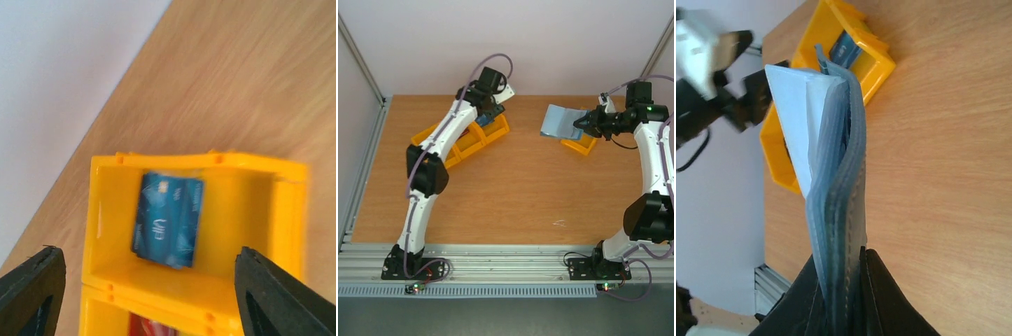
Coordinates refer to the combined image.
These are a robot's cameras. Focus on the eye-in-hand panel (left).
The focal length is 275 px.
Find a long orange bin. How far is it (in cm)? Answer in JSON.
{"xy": [289, 210], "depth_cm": 20.5}
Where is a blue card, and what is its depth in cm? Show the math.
Position in the image: (169, 221)
Edges: (161, 264), (174, 177)
Span in pixels = sqrt((174 - 161)**2 + (264 - 177)**2) = 88 px
Physical span ~ 9.0 cm
Distance = focal length * physical span / span in pixels = 275 * 9.0 / 88 = 28.1 cm
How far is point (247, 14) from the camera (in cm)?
27.5
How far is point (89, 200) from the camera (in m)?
0.257
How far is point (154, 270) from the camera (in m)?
0.270
